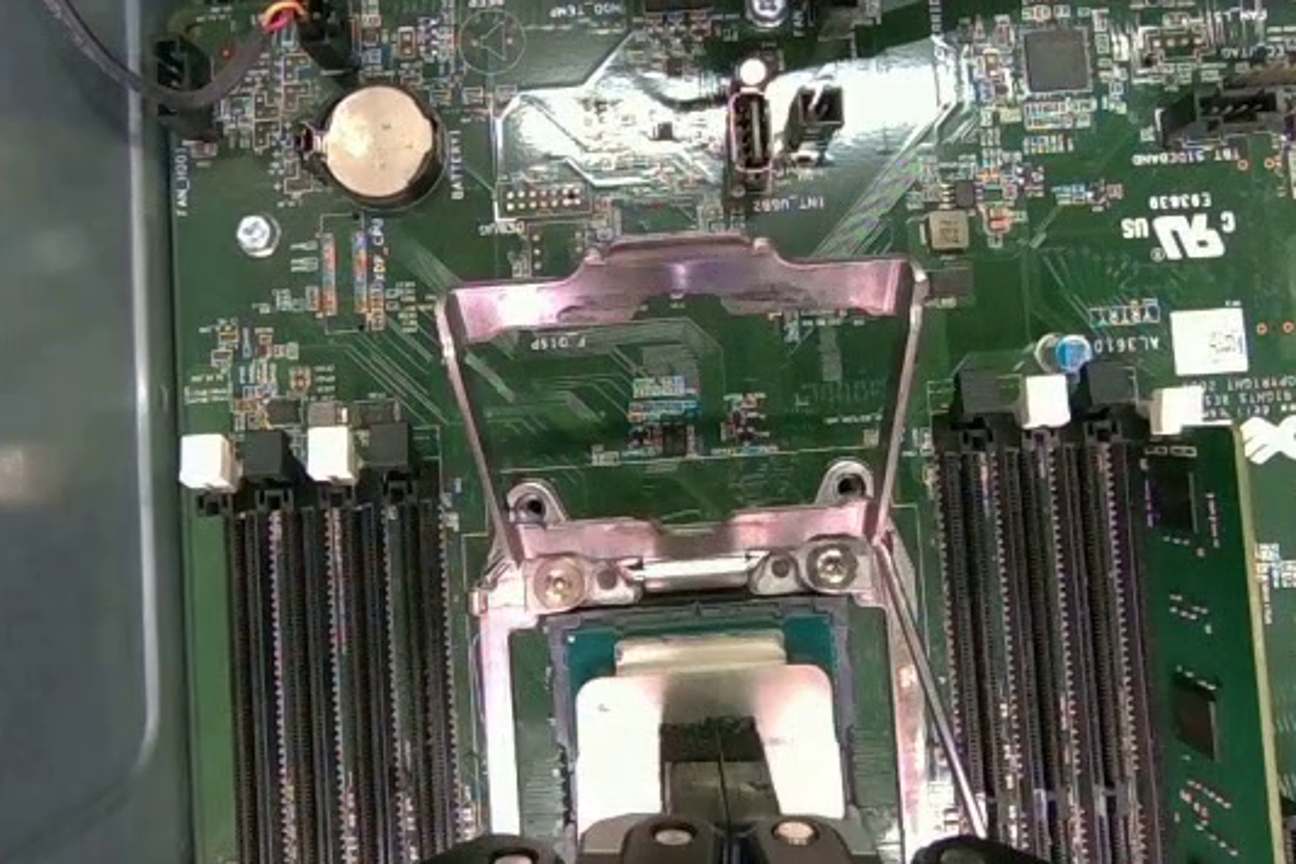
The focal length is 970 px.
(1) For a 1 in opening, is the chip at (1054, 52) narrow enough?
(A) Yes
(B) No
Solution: A
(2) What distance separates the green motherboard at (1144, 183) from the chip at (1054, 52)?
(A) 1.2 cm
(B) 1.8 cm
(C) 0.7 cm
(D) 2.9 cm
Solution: D
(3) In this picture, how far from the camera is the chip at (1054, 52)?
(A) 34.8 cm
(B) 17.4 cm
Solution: B
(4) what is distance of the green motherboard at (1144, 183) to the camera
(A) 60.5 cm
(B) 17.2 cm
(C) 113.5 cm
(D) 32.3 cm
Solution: B
